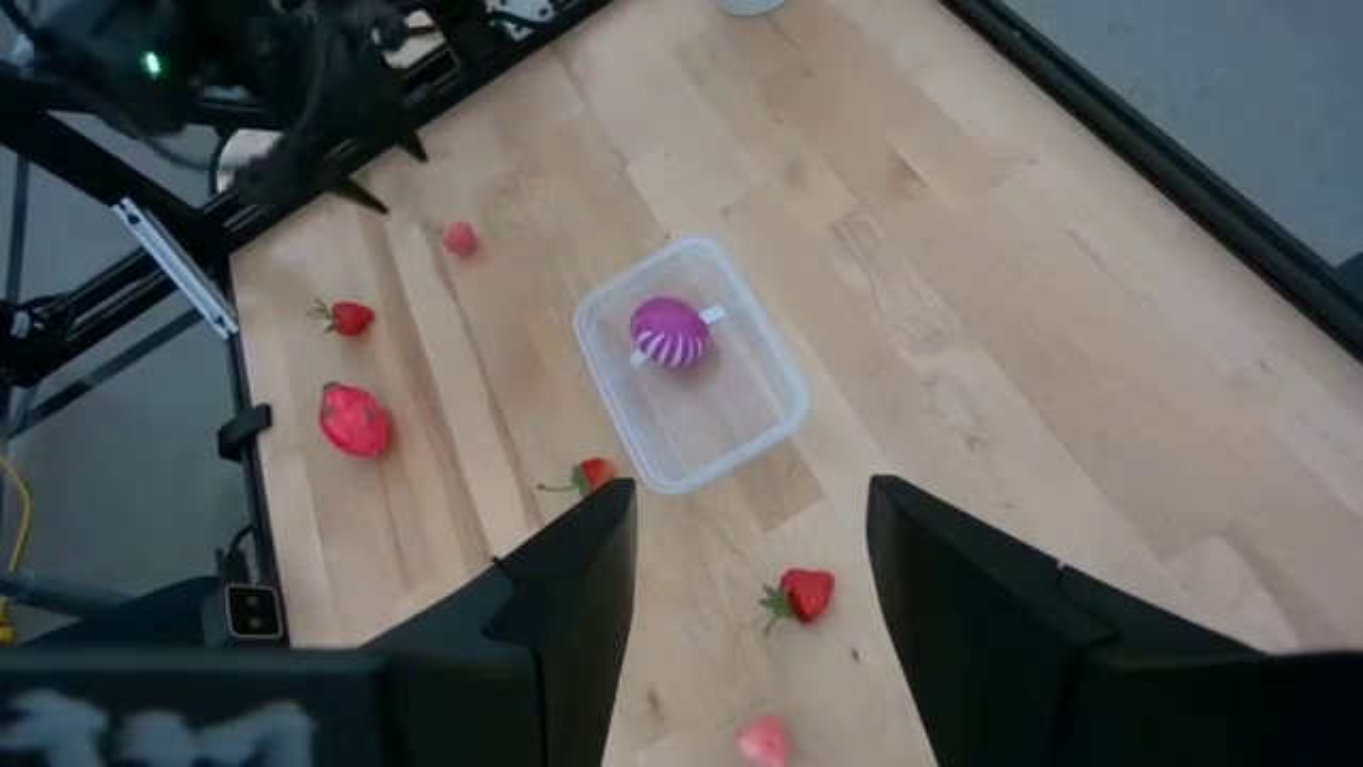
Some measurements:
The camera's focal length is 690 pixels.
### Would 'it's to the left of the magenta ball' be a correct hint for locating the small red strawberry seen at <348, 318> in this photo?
yes

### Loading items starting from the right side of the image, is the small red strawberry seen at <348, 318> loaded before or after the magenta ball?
after

